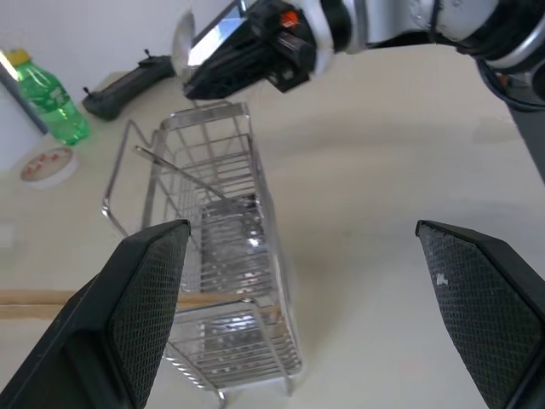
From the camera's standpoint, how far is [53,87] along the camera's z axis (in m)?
0.540

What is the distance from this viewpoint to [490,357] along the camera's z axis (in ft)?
0.229

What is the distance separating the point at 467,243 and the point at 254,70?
0.196 meters

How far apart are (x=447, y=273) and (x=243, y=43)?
19.6 cm

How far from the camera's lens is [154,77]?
0.694 metres

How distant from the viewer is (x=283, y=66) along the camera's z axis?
235mm

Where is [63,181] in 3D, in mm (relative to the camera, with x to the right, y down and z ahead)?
(-330, -40, 528)

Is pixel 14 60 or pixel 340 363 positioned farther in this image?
pixel 14 60

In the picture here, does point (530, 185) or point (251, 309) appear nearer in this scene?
point (251, 309)

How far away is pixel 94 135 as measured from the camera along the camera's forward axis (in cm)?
61.2

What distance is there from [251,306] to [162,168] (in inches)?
5.01

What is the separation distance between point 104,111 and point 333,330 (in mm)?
568

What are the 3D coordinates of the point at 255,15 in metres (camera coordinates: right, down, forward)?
(-0.010, -0.122, 0.214)

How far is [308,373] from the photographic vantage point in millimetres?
262

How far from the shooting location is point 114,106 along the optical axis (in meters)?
0.629

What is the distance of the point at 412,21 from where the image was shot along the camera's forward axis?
0.232m

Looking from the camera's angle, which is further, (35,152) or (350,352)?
(35,152)

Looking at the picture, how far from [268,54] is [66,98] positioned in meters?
0.488

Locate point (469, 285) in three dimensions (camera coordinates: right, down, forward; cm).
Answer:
(4.6, 1.8, 7.7)

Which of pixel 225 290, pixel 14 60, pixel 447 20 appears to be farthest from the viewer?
pixel 14 60

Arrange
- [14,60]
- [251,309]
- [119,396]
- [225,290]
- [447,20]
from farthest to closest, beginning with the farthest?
[14,60], [225,290], [447,20], [251,309], [119,396]

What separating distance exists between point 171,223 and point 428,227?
0.074m

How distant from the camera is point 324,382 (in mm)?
256
